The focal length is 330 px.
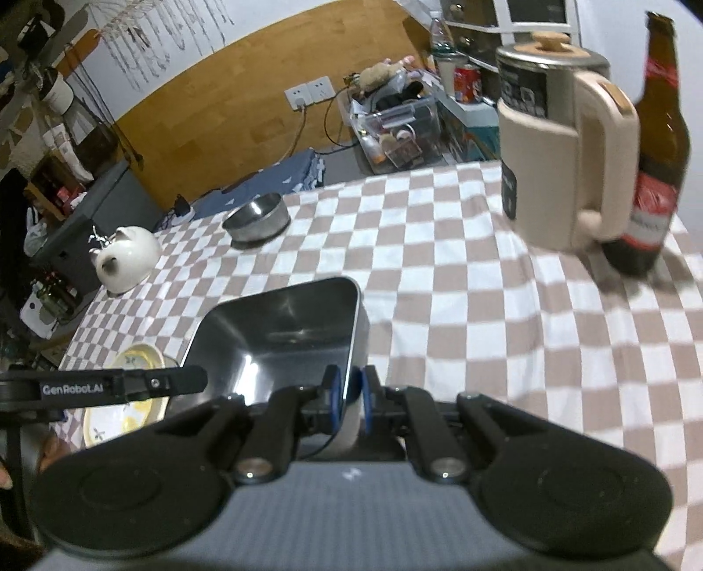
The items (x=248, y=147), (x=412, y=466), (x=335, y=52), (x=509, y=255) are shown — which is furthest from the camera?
(x=248, y=147)

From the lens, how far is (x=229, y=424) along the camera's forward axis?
7.1 centimetres

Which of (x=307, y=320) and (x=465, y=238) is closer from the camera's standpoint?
(x=307, y=320)

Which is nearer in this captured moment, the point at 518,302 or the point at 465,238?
the point at 518,302

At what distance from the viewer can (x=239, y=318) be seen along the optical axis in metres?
0.207

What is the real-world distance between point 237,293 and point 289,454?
1.405 ft

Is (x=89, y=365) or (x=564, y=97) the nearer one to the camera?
(x=564, y=97)

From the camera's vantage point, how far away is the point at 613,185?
0.639ft

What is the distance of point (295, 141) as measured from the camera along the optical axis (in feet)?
3.779

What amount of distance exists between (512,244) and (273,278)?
31.7cm

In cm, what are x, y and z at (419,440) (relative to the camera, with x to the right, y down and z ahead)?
(1.4, 3.1, 6.6)

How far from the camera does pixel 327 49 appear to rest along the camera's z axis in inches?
34.58

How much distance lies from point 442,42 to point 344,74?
1.415ft

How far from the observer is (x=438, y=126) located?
79.7cm

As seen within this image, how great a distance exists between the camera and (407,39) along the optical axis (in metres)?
0.847

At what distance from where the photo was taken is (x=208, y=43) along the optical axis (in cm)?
81.7

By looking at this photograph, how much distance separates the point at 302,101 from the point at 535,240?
1040 millimetres

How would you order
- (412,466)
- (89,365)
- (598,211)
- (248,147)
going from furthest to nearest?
(248,147)
(89,365)
(598,211)
(412,466)

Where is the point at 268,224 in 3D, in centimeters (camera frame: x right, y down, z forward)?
(-13.1, -11.8, 48.7)

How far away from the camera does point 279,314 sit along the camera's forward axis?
19.4 cm

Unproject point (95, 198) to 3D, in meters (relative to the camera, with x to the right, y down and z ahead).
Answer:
(-1.009, -0.398, 0.936)

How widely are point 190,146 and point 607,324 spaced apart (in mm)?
1431

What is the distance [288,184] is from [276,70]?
1.502ft
